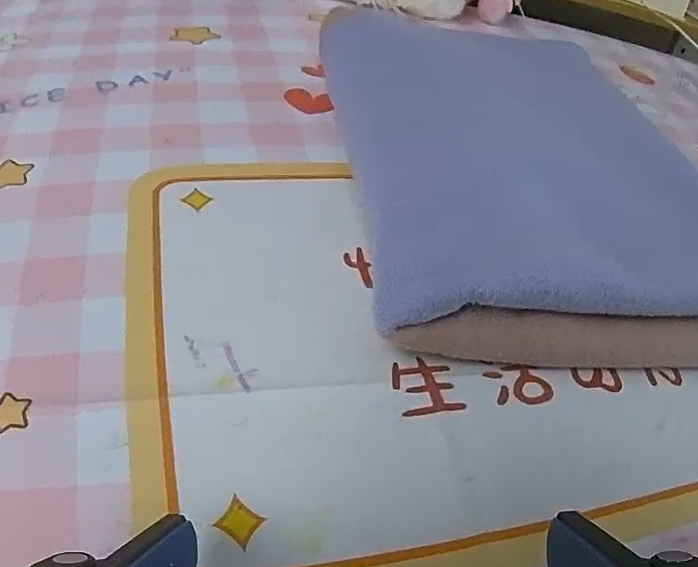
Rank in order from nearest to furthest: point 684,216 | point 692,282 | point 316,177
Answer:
1. point 692,282
2. point 684,216
3. point 316,177

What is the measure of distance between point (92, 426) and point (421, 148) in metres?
0.159

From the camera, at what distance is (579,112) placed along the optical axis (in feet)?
0.974

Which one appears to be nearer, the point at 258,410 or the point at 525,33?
the point at 258,410

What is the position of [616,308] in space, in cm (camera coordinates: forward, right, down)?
(21.7, 9.5, 0.7)

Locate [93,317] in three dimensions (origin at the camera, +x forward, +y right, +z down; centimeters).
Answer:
(22.1, -9.2, 1.1)

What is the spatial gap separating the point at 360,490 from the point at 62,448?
0.304ft

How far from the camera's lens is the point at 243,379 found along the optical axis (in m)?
0.213

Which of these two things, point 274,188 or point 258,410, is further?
point 274,188

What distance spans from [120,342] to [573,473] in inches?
6.41

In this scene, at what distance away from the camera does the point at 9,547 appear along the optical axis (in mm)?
153

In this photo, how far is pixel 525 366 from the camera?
0.239 metres

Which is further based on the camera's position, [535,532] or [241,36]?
[241,36]

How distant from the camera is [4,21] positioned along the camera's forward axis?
1.412 feet

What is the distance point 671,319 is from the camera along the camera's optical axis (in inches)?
9.13

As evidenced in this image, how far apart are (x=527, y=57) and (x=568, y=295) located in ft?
0.615

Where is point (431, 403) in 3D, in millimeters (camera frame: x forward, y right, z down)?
(218, 28, 41)

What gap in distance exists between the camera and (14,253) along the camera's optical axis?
0.786 feet

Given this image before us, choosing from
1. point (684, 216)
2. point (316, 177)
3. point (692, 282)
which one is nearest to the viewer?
point (692, 282)

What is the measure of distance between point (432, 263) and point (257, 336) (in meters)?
0.067

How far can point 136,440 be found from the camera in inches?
7.38

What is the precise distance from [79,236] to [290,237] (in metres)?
0.089

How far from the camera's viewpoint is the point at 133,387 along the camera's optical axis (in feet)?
0.664
